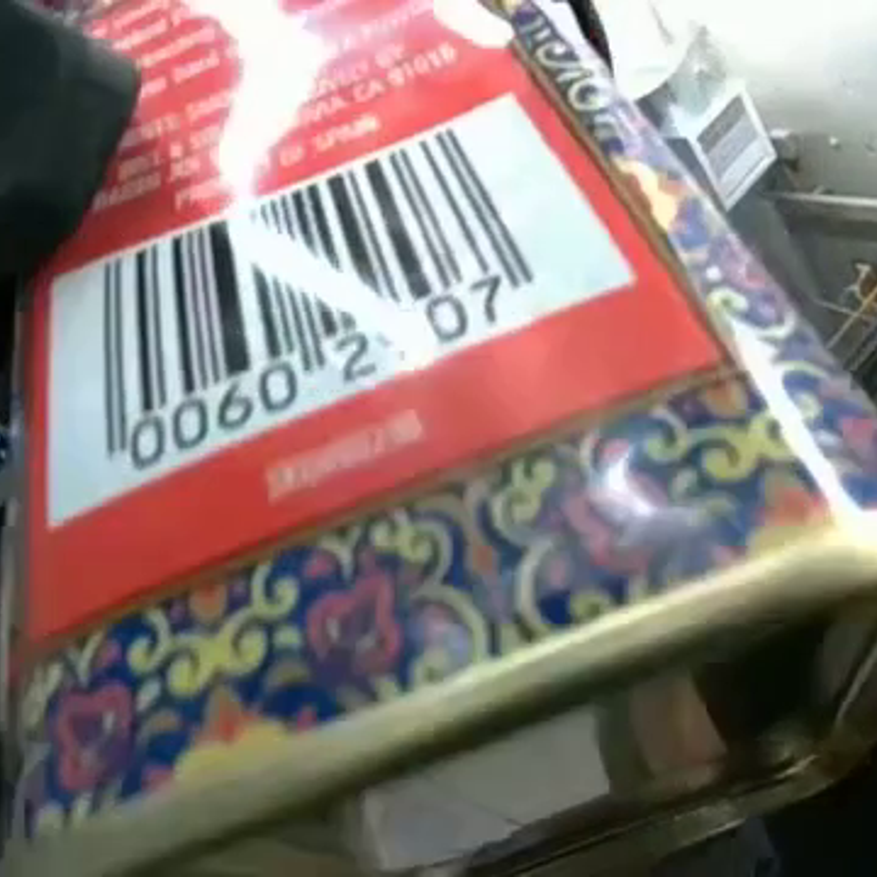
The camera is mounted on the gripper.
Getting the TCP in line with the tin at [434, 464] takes 1.0cm left and 3.7cm up.
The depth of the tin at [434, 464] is 5.1cm.
